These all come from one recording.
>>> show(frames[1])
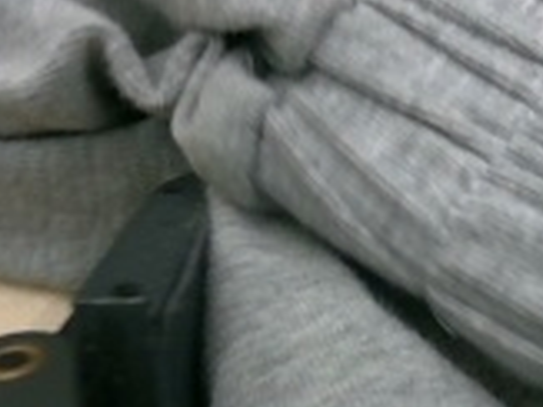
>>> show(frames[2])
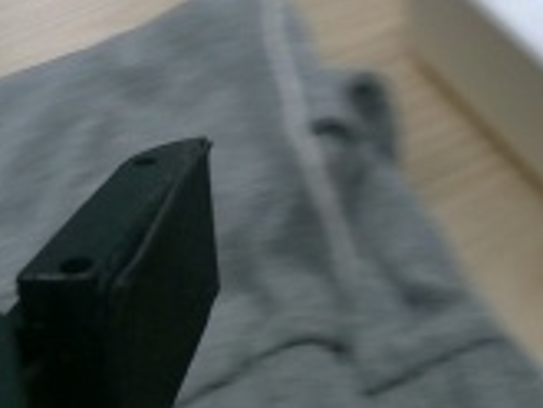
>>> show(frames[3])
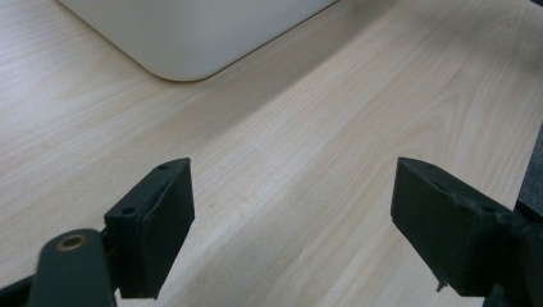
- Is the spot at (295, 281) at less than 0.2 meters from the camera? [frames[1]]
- yes
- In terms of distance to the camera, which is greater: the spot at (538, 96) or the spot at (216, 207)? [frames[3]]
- the spot at (538, 96)
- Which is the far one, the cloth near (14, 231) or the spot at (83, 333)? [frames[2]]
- the cloth near (14, 231)
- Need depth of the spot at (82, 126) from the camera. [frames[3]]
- 0.155 meters
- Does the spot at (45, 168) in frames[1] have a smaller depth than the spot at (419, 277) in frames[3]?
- yes
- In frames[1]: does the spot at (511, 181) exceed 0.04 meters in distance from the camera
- yes
